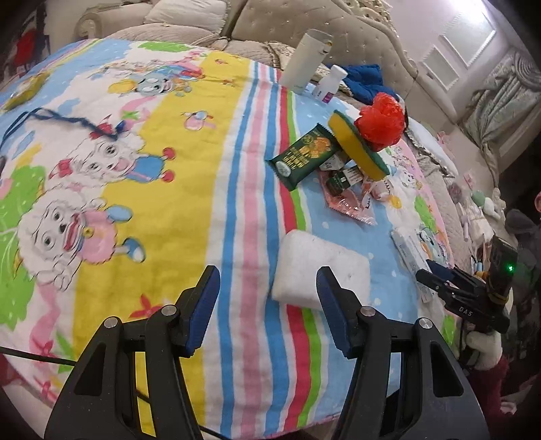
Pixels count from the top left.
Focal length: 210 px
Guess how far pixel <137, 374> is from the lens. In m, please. About 0.095 m from the camera.
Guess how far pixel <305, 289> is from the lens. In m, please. About 0.145 m from the camera.
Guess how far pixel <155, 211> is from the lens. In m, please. About 0.160 m from the camera.
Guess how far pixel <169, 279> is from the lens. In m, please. About 0.142 m from the camera.
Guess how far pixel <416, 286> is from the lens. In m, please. About 0.242 m from the camera.
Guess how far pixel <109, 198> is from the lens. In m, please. About 0.144 m from the camera.
